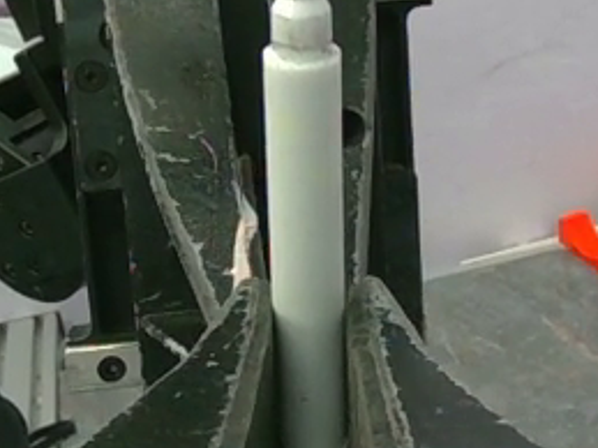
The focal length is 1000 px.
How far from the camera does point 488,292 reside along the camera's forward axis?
0.796 meters

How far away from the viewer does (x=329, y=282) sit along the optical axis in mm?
122

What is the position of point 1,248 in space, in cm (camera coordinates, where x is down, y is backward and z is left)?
(0.8, -32.8, 9.7)

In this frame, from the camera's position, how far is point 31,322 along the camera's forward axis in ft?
2.776

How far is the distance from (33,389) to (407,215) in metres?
0.605

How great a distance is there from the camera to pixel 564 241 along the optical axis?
2.736ft

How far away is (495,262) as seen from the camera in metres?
0.841

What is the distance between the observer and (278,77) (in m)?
0.111

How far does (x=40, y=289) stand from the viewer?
12.98 inches

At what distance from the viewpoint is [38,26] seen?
0.301 meters

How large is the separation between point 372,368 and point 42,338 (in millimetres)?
749

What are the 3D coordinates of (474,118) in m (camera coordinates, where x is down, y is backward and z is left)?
(-0.091, -0.855, -0.152)

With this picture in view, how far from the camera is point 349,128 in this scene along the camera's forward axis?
0.182 meters

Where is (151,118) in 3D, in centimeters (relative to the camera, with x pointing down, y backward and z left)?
(-1.9, -17.9, 2.6)

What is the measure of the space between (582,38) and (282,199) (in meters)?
0.782
